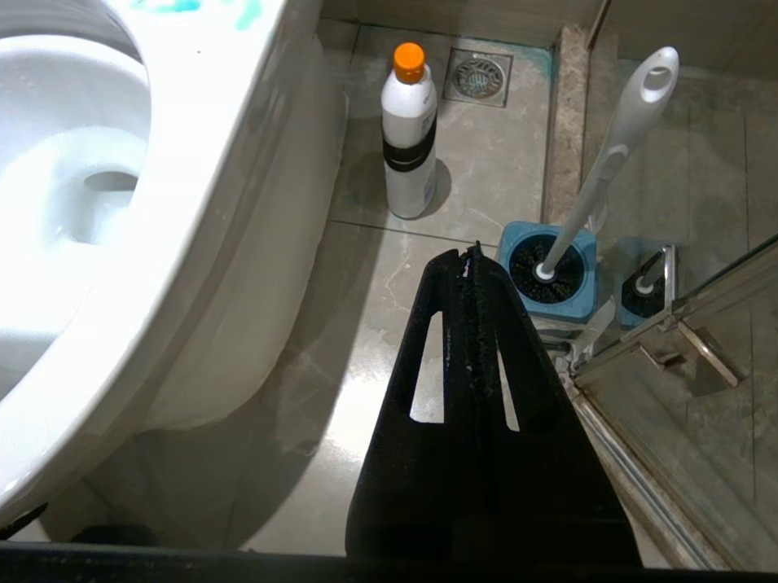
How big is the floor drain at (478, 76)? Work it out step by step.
Actual span ~ 9.9 cm
Edges: (447, 72), (507, 81)
Span in the image = sqrt((507 - 447)**2 + (81 - 72)**2) = 61 px
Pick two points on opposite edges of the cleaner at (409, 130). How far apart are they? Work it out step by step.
Actual span ~ 6.1 cm
Edges: (383, 130), (435, 130)
Span in the image = 435 - 383 = 52 px
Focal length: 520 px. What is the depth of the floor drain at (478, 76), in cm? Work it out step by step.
Distance from the camera = focal length * actual span / span in the image = 520 * 9.9 / 61 = 84.4 cm
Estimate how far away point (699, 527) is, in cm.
57.1
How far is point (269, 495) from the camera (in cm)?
63.5
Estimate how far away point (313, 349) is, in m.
0.690
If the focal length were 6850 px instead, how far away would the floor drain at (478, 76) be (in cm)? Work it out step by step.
Distance from the camera = focal length * actual span / span in the image = 6850 * 9.9 / 61 = 1111.7 cm
